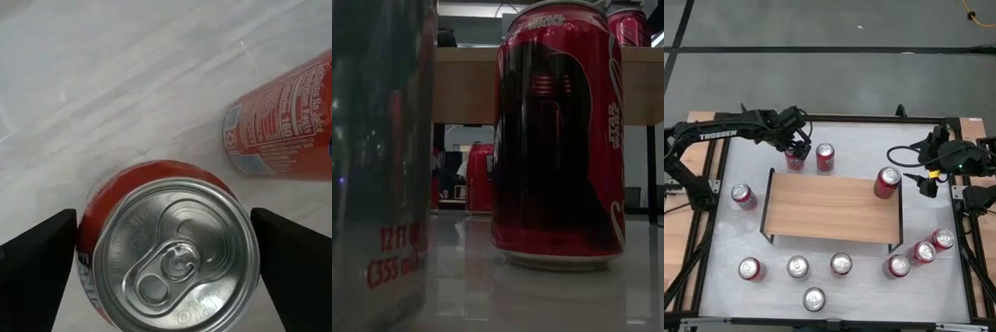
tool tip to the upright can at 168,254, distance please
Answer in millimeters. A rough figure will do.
21mm
